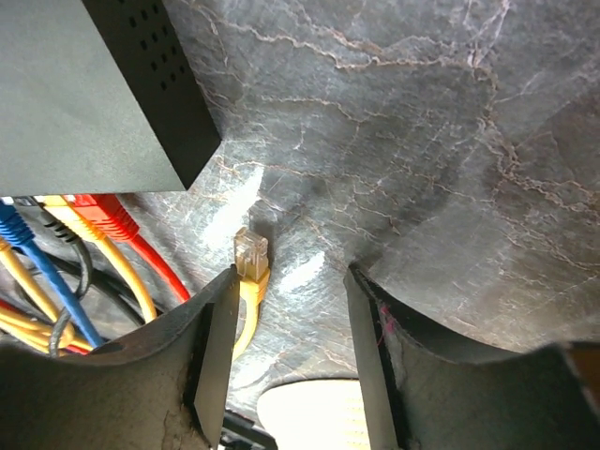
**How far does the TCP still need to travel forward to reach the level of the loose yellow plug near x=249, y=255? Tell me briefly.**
0.6cm in the pointing direction.

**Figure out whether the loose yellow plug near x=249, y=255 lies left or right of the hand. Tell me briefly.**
Left, that's it.

